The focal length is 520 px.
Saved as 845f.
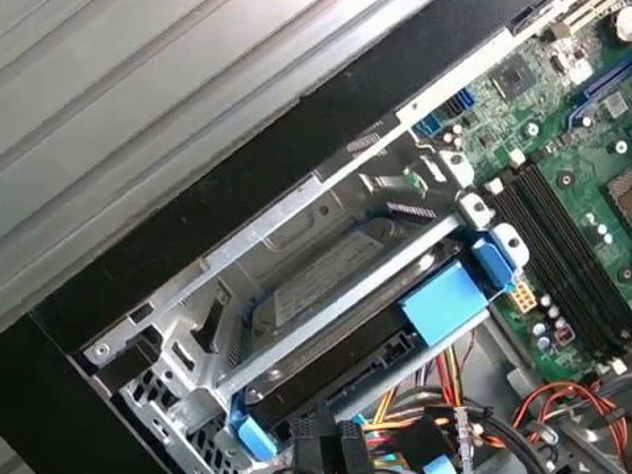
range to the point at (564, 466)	32.1 centimeters.
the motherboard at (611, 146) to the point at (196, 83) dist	27.2 centimeters.
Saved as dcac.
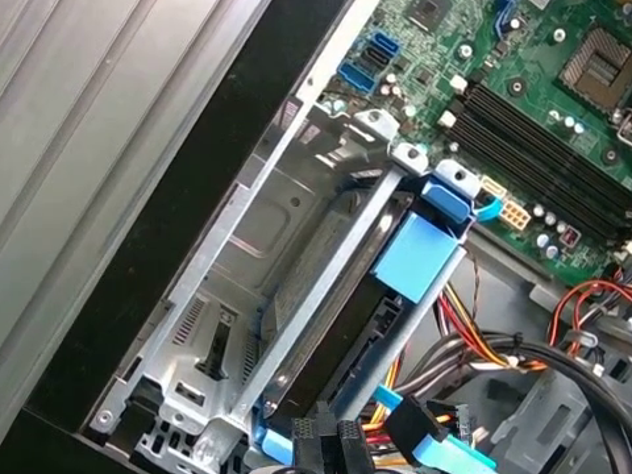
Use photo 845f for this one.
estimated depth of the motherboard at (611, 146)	34.5 centimeters.
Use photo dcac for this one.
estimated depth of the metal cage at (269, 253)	34.6 centimeters.
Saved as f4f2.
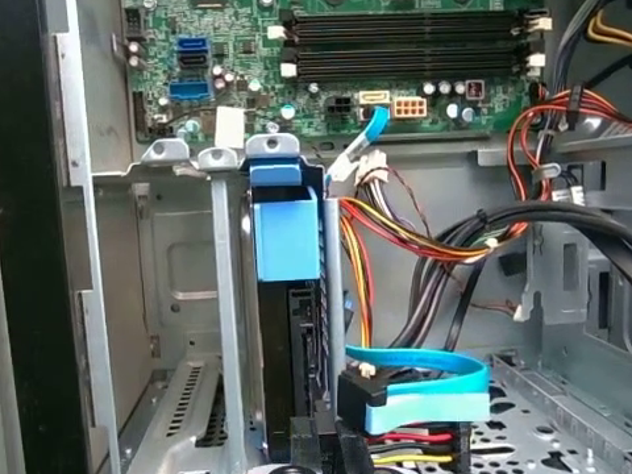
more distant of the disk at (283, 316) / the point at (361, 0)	The point at (361, 0).
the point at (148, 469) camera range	19.9 centimeters.
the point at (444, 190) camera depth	34.4 centimeters.
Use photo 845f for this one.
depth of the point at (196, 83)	33.4 centimeters.
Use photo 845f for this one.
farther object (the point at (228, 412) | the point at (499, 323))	The point at (499, 323).
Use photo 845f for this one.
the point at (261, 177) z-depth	16.5 centimeters.
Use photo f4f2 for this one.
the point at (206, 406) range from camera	25.9 centimeters.
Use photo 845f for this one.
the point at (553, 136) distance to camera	34.0 centimeters.
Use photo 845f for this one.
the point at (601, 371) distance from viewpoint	36.1 centimeters.
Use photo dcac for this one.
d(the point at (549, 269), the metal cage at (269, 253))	18.6 centimeters.
